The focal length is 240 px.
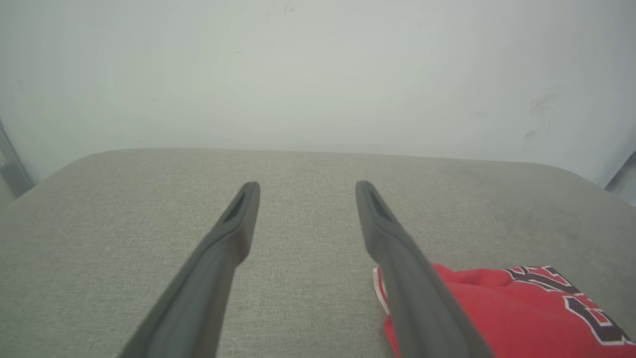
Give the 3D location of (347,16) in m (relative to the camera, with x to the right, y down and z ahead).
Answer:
(0.066, -0.335, 0.532)

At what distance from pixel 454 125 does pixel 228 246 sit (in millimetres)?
757

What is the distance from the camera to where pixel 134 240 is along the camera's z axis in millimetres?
261

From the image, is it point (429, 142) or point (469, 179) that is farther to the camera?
point (429, 142)

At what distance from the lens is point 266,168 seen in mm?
420

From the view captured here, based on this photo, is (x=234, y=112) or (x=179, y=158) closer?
(x=179, y=158)

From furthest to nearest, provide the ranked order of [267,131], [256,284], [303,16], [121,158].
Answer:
[267,131], [303,16], [121,158], [256,284]

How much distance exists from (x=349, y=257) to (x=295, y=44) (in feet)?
1.580

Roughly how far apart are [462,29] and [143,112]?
79.9 centimetres

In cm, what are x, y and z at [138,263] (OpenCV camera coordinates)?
(-17.9, 9.5, 23.8)

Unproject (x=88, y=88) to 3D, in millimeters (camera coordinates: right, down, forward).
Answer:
(-542, -189, 556)

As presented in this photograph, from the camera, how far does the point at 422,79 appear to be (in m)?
0.615

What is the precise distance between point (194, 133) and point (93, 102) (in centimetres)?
24.1

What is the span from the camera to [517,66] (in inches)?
24.40

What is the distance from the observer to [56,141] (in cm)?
60.9

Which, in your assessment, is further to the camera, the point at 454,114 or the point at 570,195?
the point at 454,114

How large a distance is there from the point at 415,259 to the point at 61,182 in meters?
0.508

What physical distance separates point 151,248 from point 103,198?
13.9cm

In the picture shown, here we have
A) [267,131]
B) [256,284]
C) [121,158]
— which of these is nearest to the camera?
[256,284]

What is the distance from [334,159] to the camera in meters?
0.473

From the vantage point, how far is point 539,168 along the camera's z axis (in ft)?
1.719

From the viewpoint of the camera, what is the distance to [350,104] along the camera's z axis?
2.065 feet

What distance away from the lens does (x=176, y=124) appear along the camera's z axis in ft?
2.023
